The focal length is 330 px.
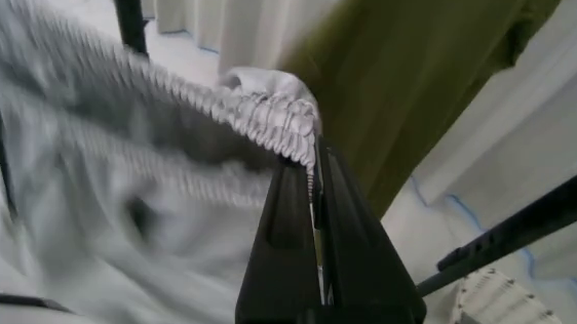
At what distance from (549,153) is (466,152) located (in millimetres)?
213

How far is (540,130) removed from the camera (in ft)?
3.090

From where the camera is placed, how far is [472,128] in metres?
1.010

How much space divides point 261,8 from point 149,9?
613 millimetres

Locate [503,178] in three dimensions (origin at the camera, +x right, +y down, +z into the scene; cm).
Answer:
(70.5, 5.5, 110.2)

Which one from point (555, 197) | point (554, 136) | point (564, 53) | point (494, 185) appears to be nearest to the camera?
point (555, 197)

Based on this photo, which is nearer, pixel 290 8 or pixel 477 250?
pixel 477 250

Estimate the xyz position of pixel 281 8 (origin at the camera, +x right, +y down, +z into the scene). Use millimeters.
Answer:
(-24, -549, 1174)

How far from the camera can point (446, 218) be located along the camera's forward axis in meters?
1.249

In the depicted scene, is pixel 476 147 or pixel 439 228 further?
pixel 439 228

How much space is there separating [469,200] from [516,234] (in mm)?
857

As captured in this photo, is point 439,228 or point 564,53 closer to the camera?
point 564,53

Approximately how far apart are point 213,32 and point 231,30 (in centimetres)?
18.4

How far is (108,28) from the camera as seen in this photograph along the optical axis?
1.444 metres

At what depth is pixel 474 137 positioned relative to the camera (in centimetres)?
101.6

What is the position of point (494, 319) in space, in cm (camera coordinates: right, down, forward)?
(42.0, 32.2, 69.0)

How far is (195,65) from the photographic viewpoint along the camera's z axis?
56.47 inches

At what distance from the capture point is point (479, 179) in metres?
1.159

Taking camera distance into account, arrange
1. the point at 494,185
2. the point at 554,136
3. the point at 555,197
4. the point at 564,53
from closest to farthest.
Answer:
1. the point at 555,197
2. the point at 564,53
3. the point at 554,136
4. the point at 494,185

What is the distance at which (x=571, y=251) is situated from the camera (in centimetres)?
109.5

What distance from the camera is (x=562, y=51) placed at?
78.8 centimetres

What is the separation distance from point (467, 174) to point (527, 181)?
18.1 centimetres

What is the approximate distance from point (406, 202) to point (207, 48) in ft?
3.533
